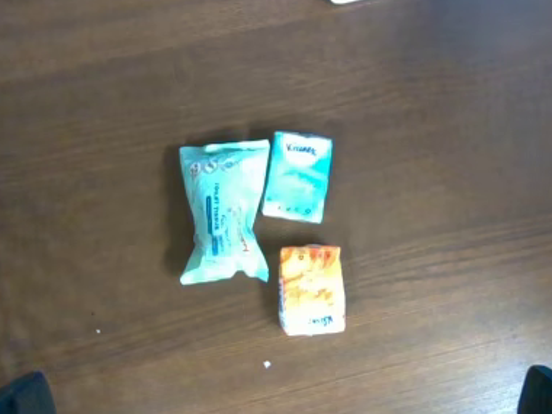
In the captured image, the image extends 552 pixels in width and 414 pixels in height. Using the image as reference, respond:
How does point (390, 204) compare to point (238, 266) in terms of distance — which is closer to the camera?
point (238, 266)

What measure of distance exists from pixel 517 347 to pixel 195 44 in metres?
0.415

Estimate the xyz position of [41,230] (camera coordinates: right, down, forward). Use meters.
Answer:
(-0.209, 0.021, 0.426)

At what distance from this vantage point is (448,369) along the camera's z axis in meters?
0.421

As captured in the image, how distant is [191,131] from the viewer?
17.40 inches

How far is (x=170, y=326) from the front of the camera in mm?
419

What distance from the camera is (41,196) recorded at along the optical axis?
0.430m

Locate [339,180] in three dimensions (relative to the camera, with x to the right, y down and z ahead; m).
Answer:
(0.059, -0.024, 0.440)

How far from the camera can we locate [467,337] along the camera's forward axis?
42.5 cm

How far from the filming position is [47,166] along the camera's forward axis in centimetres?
43.4

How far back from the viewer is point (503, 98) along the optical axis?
456mm

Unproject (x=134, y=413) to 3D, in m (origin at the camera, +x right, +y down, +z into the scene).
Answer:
(-0.124, 0.181, 0.408)

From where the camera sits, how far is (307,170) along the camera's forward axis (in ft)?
1.352

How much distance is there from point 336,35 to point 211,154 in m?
0.171

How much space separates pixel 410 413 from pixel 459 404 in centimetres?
4.7

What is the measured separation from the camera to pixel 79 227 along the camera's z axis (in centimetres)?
42.7

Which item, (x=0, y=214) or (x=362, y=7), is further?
(x=362, y=7)

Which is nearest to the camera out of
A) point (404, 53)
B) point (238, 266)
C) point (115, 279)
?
point (238, 266)

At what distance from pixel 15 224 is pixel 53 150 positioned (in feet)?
0.243

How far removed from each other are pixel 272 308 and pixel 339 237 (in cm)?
8.9

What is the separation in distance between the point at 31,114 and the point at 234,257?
233 millimetres

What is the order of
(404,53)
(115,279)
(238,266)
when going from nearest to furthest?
(238,266), (115,279), (404,53)
